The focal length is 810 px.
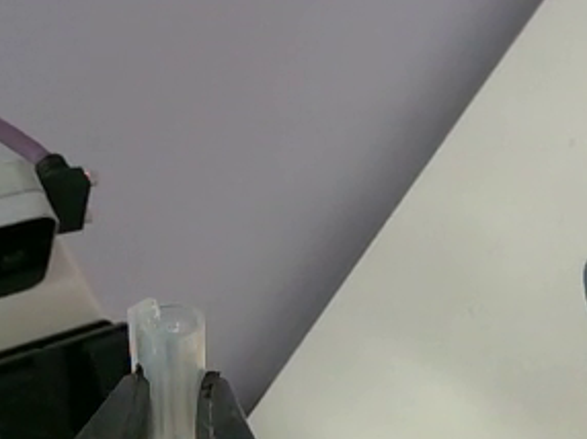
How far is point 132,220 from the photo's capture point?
2.553 feet

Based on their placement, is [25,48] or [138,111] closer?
[25,48]

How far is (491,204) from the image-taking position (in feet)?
2.443

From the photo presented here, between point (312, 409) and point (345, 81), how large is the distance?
0.334 m

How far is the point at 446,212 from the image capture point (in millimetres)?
785

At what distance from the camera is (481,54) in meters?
0.914

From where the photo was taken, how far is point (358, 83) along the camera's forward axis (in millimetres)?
856

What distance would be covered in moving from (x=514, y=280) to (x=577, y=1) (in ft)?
1.034

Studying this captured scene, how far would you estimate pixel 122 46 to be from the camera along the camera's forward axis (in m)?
0.743

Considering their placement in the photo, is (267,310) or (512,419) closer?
(512,419)

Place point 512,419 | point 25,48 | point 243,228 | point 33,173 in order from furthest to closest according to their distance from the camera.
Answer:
point 243,228, point 25,48, point 512,419, point 33,173

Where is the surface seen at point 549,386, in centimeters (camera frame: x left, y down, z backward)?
(-18.1, 12.0, -58.8)

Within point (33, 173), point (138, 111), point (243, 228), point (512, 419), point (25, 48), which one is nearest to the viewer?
point (33, 173)

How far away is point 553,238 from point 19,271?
520 millimetres

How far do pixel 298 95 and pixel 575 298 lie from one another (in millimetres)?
346

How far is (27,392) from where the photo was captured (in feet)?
0.737

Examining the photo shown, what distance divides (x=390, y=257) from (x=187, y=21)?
0.978 feet

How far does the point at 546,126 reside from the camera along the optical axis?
2.473 feet

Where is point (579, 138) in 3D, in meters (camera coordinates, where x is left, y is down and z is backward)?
(-0.240, -0.067, -0.716)

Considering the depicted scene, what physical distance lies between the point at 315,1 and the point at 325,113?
0.362 feet

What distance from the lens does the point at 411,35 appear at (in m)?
0.872

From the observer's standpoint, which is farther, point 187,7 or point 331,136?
point 331,136

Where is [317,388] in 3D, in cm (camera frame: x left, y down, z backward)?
(-2.2, 16.3, -77.1)
